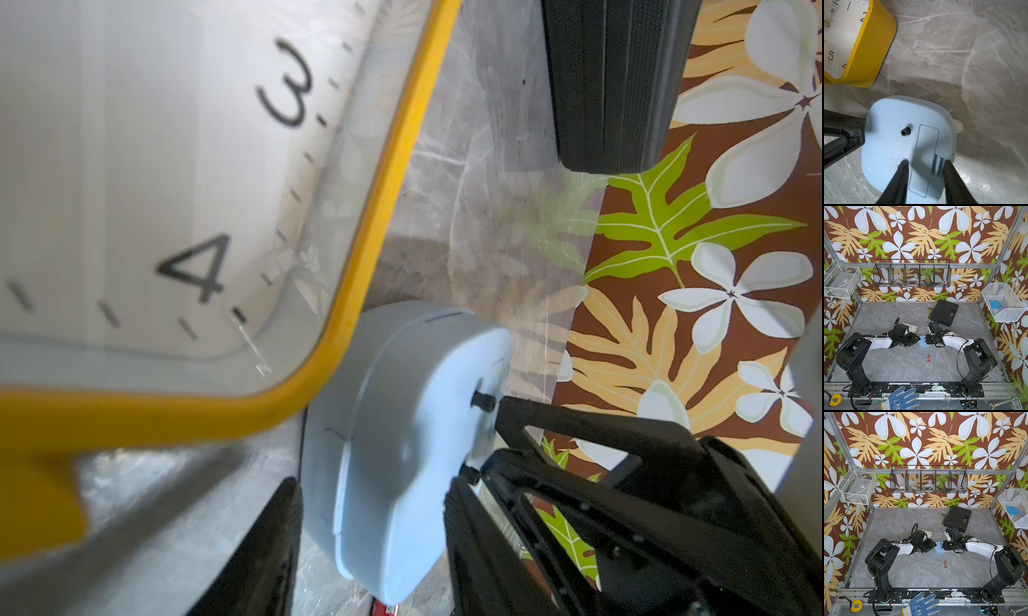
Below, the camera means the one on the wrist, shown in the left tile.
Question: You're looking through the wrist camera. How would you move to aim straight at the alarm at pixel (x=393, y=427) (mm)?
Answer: 6 millimetres right and 16 millimetres up

